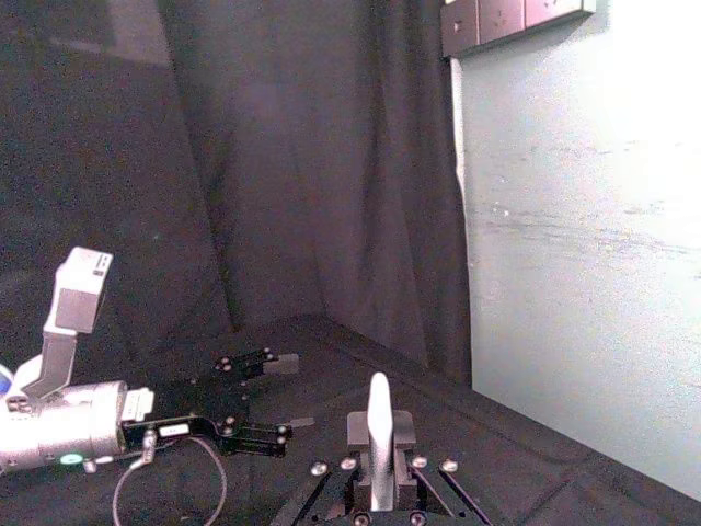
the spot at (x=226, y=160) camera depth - 77 centimeters
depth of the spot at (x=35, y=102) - 63 centimeters
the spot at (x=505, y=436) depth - 46 centimeters
